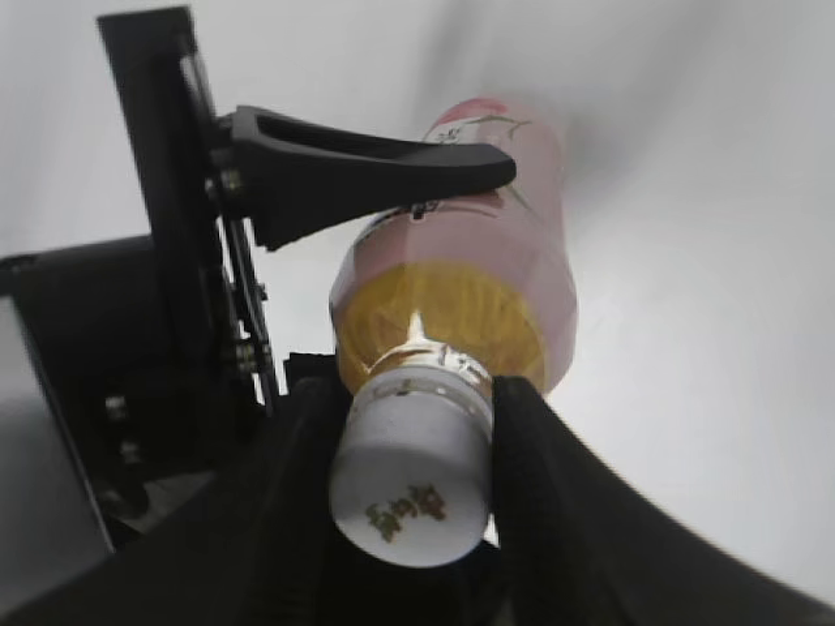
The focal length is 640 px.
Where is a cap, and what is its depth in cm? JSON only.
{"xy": [410, 479], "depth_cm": 10.1}
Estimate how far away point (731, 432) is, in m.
0.313
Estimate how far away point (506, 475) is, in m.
0.101
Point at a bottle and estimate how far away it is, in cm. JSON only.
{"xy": [453, 296], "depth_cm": 13.7}
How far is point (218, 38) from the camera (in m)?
0.364
